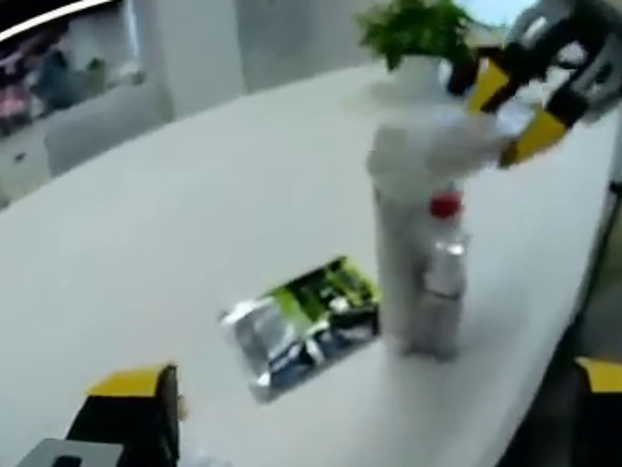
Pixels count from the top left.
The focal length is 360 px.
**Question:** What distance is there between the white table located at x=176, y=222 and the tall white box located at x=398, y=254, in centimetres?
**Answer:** I'd say 40.9 centimetres.

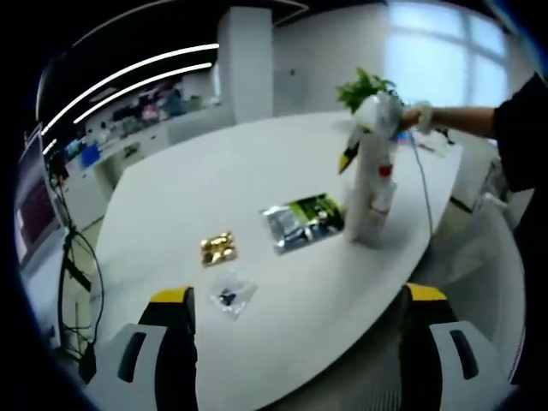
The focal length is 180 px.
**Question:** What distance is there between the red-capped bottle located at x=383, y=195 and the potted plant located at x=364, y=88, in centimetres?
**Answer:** I'd say 91.1 centimetres.

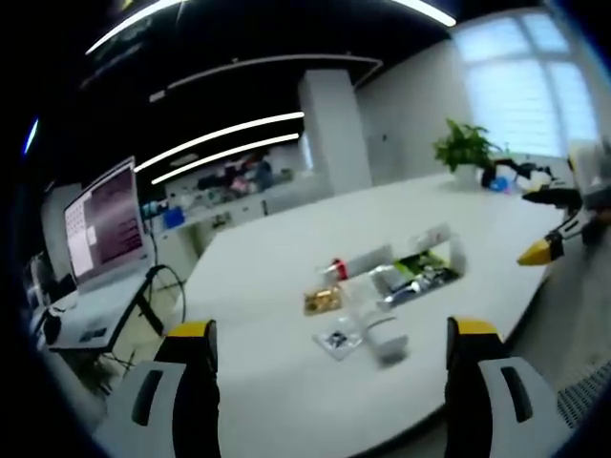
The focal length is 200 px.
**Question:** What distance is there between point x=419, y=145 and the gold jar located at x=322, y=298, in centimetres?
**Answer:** I'd say 283.3 centimetres.

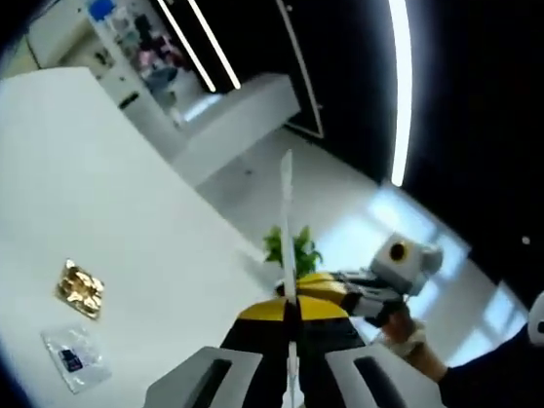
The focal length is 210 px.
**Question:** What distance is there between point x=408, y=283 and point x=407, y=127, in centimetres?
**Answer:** I'd say 195.3 centimetres.

